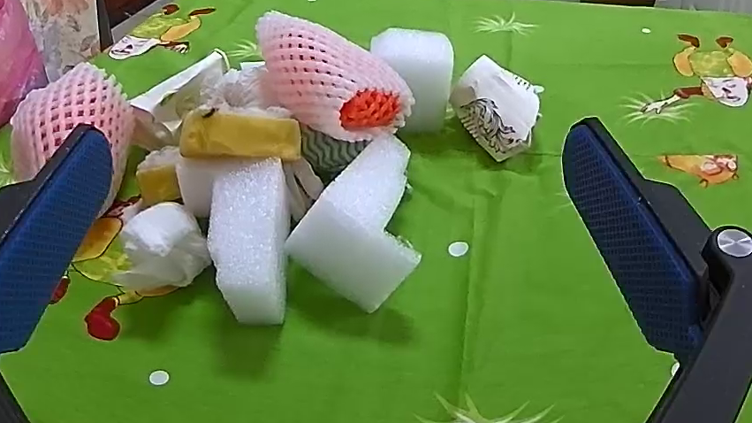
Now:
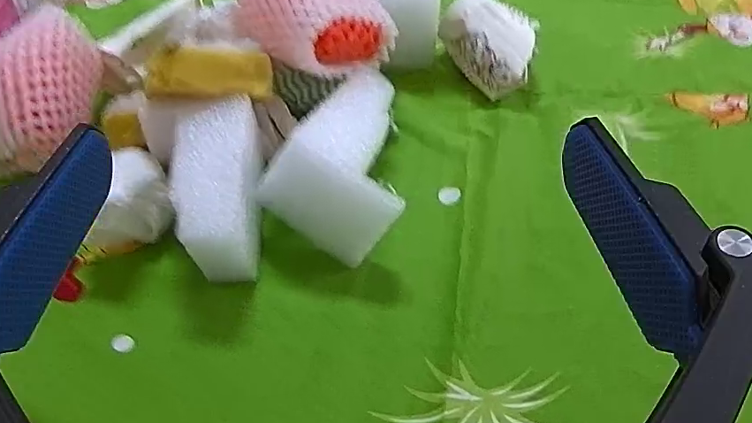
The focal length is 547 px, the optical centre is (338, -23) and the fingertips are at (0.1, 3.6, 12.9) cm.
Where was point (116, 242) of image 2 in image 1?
[151, 285]
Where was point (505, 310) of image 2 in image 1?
[505, 351]
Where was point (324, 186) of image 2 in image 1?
[347, 240]
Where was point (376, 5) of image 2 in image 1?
[395, 76]
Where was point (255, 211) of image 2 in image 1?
[284, 261]
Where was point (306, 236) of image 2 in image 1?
[329, 285]
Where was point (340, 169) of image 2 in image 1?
[362, 225]
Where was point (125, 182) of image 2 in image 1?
[163, 233]
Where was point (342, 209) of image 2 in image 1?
[362, 261]
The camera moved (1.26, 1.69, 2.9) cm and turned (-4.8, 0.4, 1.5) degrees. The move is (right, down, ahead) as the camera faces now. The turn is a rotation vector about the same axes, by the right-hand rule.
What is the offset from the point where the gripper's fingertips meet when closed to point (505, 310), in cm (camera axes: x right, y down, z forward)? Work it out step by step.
Same point in image 1: (505, 351)
Lens distortion: too large to triangulate
Depth by eye ≈ 20.8 cm
Right of the camera ≈ 7.6 cm
Down from the camera ≈ 15.2 cm
From the fingertips = (right, down, depth) - fingertips = (7.6, 15.2, 20.8) - (0.1, 3.6, 12.9) = (7.5, 11.6, 7.9) cm
Would the fingertips close on that exact spot? no
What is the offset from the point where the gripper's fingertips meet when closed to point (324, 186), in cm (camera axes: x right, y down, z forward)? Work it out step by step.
Same point in image 1: (347, 240)
Lens distortion: too large to triangulate
Depth by eye ≈ 23.2 cm
Right of the camera ≈ -0.6 cm
Down from the camera ≈ 9.3 cm
From the fingertips = (right, down, depth) - fingertips = (-0.6, 9.3, 23.2) - (0.1, 3.6, 12.9) = (-0.7, 5.7, 10.3) cm
Would the fingertips close on that exact spot? no
